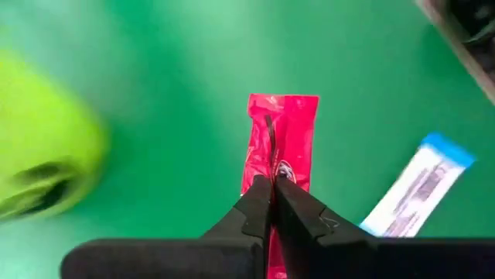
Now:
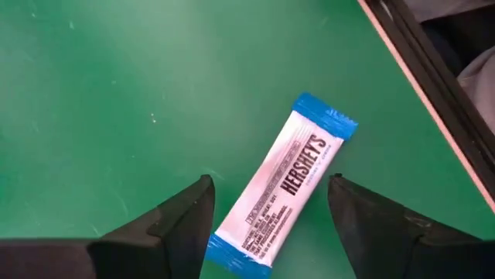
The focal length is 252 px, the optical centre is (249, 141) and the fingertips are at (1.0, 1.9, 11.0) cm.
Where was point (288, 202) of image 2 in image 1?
[418, 209]
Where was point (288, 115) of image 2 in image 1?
[417, 150]
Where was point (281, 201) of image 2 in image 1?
[413, 207]
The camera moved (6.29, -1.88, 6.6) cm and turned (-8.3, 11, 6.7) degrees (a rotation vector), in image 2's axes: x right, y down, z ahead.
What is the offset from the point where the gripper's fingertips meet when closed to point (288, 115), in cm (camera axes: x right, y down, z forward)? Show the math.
Match in image 1: (417, 150)
Lens distortion: small
With the camera's turn undone = (417, 150) rotated by (8.3, -11, -6.7) degrees = (354, 99)
Parallax in x = 354 - 288 = 66 px
Pixels from centre = 354 - 249 = 105 px
Depth = (focal length * move right - pixels from centre * move ahead) / parallax = (252 * 6.29 - 105 * 6.6) / 66 = (1585.08 - 693) / 66 = 892.08 / 66 = 13.5 cm
Right of the camera = (x - centre x) * depth / focal length = (288 - 249) * 13.5 / 252 = 2.1 cm
Down from the camera = (y - centre y) * depth / focal length = (115 - 141) * 13.5 / 252 = -1.4 cm
Offset = (right, down, depth) - fingertips = (2.1, -1.4, 13.5) - (1.0, 1.9, 11.0) = (1.1, -3.3, 2.5) cm
Between the fingers? no
